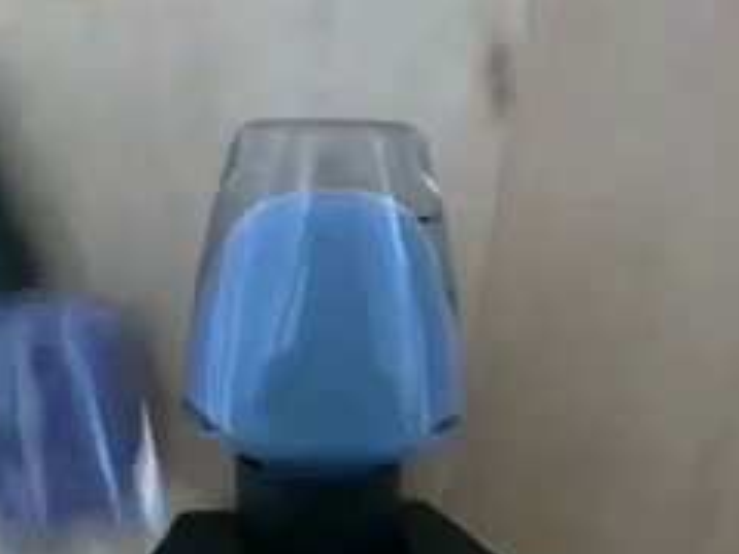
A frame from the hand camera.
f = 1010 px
Operator: In the camera image, which one lacks the other on its left side: the purple bottle located at (17,400) or the light blue bottle located at (320,326)?
Robot: The purple bottle
Operator: If the arm on the image's left takes whichever of the two is further left, which does it take, the purple bottle located at (17,400) or the light blue bottle located at (320,326)?
Robot: The purple bottle
